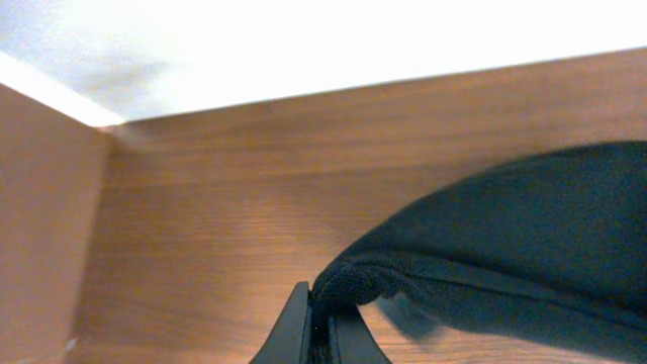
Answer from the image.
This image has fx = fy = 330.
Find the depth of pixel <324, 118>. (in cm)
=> 56.1 cm
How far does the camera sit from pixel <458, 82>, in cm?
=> 51.7 cm
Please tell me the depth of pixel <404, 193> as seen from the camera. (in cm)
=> 48.8 cm
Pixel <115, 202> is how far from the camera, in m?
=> 0.627 m
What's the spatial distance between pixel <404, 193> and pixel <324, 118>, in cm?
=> 18.8 cm
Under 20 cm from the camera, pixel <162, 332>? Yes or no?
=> No
